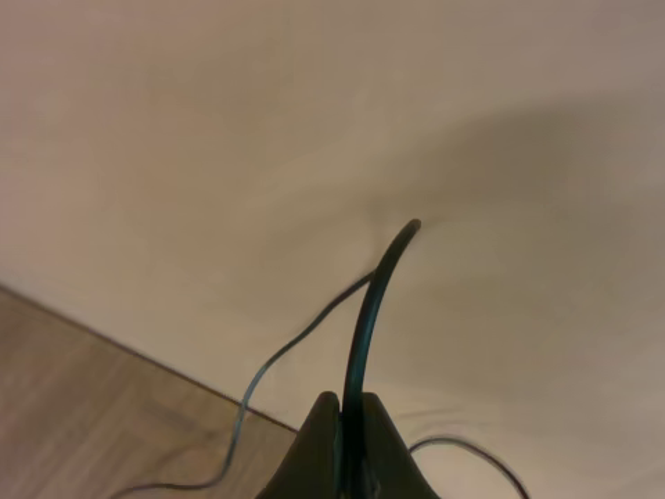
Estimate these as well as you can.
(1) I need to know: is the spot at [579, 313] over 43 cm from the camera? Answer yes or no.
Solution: no
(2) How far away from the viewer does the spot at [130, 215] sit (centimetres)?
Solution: Depth: 30.0 cm.
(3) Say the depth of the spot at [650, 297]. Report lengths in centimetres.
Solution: Approximately 17.1 cm.
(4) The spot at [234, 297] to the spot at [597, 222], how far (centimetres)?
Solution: That's roughly 22.5 cm.
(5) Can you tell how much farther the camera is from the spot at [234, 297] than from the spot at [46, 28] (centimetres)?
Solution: I'd say 8.4 cm.
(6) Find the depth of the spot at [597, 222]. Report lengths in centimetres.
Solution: It's roughly 16.3 cm from the lens.
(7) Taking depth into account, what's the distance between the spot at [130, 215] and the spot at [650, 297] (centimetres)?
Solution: About 29.1 cm, straight-line.
